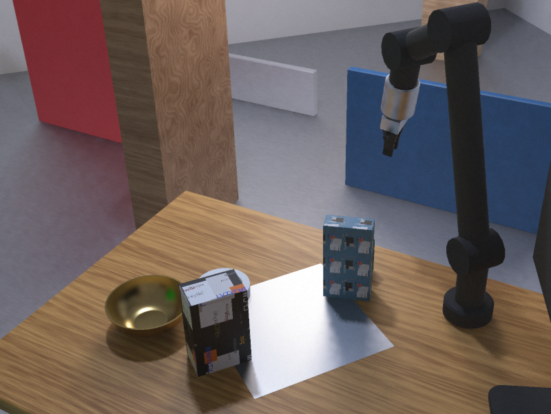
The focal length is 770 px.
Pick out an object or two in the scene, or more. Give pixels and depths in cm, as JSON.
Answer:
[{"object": "bowl", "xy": [145, 306], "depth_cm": 144.7}, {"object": "box", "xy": [348, 257], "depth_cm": 140.2}]

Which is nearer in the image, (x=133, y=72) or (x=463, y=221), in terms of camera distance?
(x=463, y=221)

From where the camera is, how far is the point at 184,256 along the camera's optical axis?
62.52 inches

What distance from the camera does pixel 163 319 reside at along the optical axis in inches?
55.76

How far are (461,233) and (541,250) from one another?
5.26 inches

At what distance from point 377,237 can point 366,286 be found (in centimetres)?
151.1

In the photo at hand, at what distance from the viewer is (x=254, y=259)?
5.158 ft

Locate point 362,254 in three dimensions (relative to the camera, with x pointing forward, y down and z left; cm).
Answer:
(139.1, 8.6, -15.8)

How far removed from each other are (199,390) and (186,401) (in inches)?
1.14

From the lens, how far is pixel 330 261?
4.642 ft

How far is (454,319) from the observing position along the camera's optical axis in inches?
54.04

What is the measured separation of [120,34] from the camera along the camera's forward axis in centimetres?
244.6

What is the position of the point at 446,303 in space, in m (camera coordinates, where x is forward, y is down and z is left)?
(1.385, 0.174, -0.310)

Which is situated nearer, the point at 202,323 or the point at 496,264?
the point at 202,323

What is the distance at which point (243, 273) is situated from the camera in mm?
1493

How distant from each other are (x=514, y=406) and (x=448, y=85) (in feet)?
1.703

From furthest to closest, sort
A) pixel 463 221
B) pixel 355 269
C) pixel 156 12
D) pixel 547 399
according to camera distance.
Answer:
pixel 156 12 > pixel 355 269 > pixel 463 221 > pixel 547 399

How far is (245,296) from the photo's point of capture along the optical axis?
4.090 ft
